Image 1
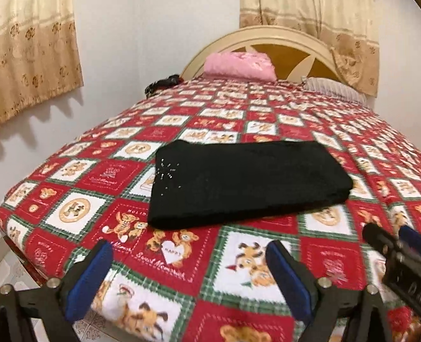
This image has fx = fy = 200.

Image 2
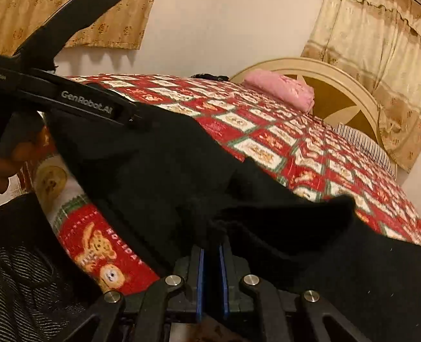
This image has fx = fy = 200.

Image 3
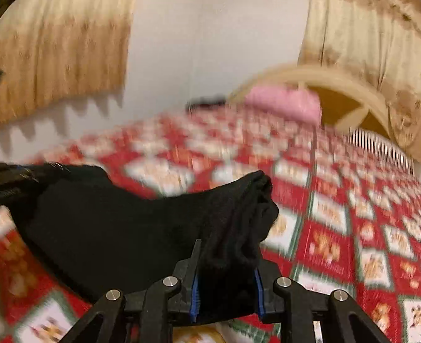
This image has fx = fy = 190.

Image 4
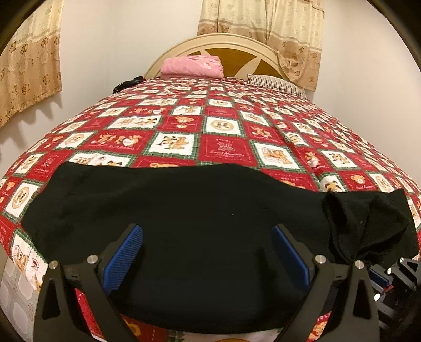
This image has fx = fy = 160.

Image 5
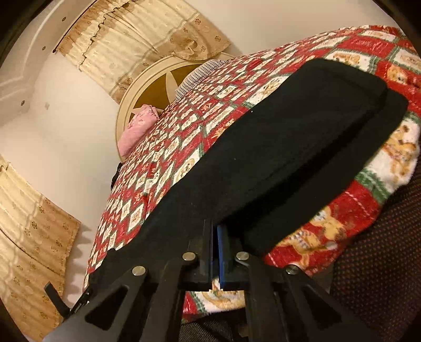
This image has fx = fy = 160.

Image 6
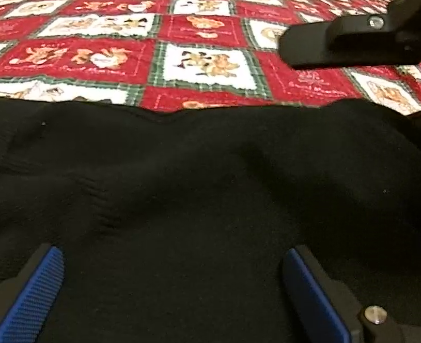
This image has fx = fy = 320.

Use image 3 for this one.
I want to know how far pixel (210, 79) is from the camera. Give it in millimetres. 1880 millimeters
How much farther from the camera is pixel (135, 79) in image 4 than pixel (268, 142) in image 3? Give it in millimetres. 846 millimeters
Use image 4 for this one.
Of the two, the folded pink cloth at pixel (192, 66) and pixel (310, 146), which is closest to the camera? pixel (310, 146)
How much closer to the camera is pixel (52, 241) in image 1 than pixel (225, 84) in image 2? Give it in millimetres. 1003 millimeters
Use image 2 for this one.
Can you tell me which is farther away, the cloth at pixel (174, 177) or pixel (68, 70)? pixel (68, 70)
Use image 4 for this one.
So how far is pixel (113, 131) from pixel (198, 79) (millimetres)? 1175 millimeters
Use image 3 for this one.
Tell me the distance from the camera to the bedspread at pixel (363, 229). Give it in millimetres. 246 millimeters
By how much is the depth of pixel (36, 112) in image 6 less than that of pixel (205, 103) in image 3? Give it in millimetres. 1451 millimeters
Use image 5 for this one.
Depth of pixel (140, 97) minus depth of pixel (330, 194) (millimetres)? 1490 millimeters
